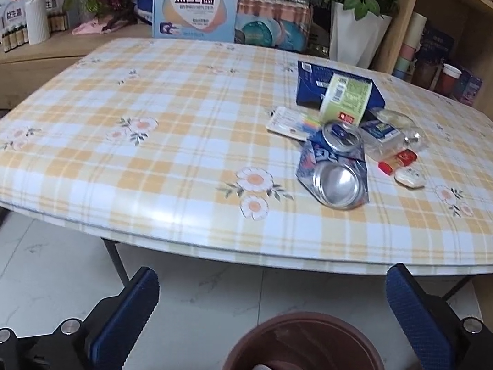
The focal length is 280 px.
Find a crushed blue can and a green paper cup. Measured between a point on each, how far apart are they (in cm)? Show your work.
Crushed blue can: at (334, 166), depth ≈ 29.6 cm
Green paper cup: at (345, 99), depth ≈ 34.1 cm
Gap in the image plane ≈ 9.4 cm
Depth gap = 34.1 - 29.6 = 4.5 cm
Distance = √(gap in the image plane² + depth gap²) = √(9.4² + 4.5²) = 10.4 cm
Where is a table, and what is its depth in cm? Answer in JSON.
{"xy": [134, 166], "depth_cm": 28.6}
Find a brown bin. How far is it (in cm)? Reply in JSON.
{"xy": [345, 359], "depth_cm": 45.1}
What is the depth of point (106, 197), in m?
0.26
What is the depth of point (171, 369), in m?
0.53
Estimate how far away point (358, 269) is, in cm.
26.8
